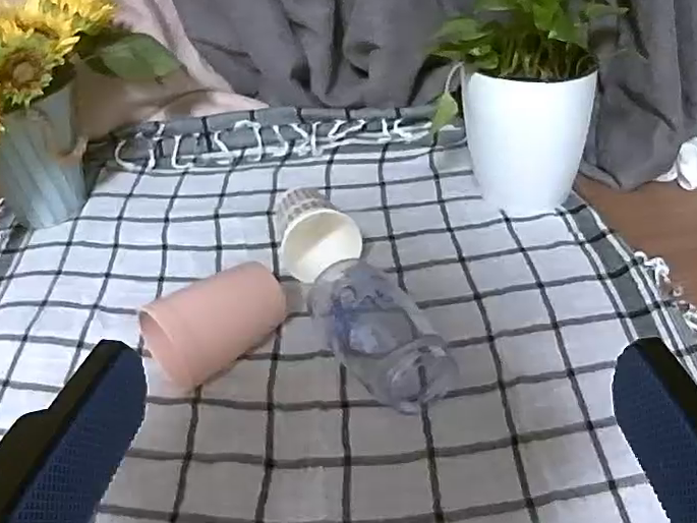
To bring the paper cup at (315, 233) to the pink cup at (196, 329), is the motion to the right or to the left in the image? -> Left.
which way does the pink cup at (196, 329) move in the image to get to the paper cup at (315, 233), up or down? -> Up.
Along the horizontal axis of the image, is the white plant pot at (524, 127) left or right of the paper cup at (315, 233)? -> Right.
